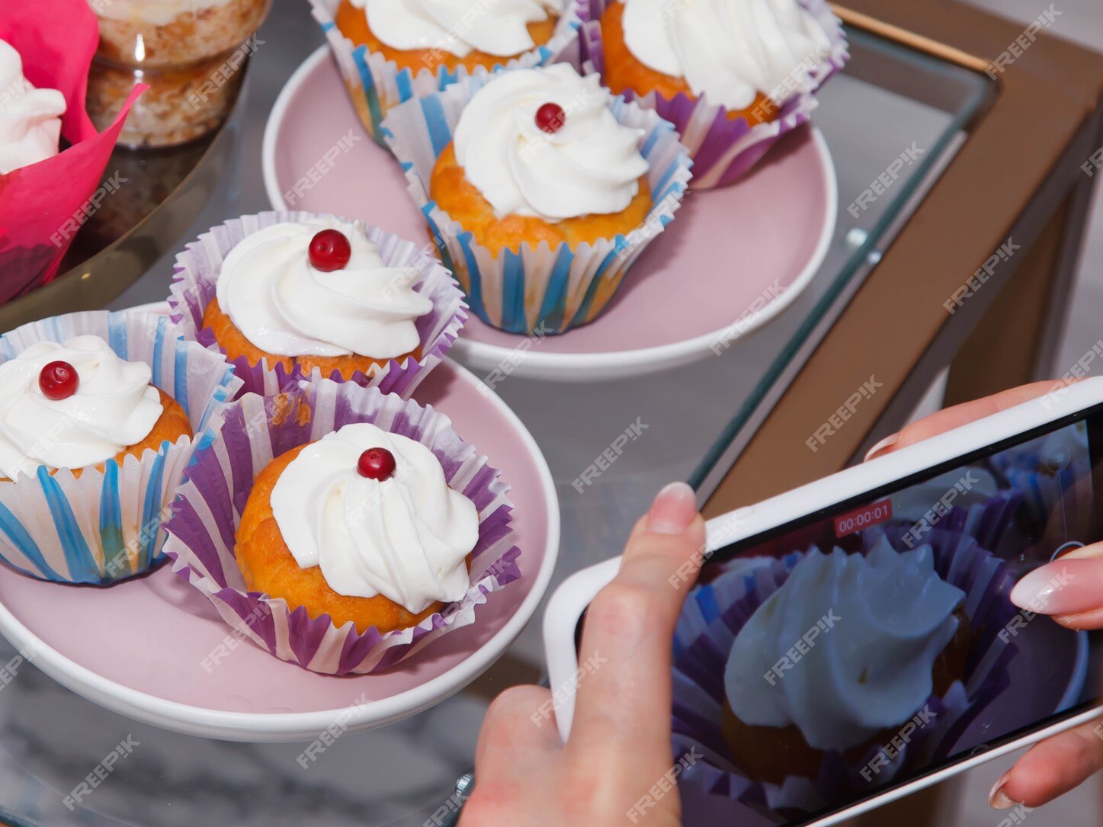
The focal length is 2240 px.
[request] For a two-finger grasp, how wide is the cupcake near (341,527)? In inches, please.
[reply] 3.6 inches wide.
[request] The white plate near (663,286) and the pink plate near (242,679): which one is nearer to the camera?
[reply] The pink plate is closer.
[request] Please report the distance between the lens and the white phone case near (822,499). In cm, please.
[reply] Close to 53.9 centimetres.
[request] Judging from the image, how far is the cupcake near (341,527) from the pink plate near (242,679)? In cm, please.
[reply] Straight line: 4.7 centimetres.
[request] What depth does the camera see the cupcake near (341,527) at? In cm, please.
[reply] Approximately 57.8 centimetres.
